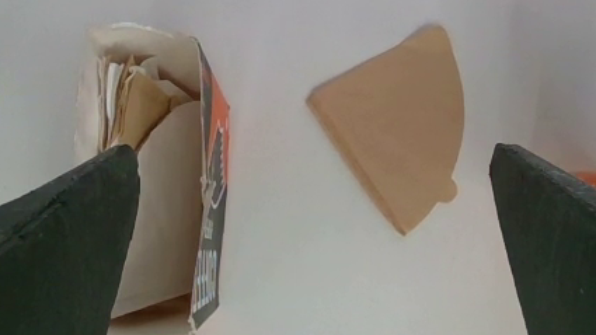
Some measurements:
For the brown paper coffee filter located at (386, 108), the width is 9.7 cm.
The camera sees the brown paper coffee filter located at (386, 108) at a depth of 42.6 cm.
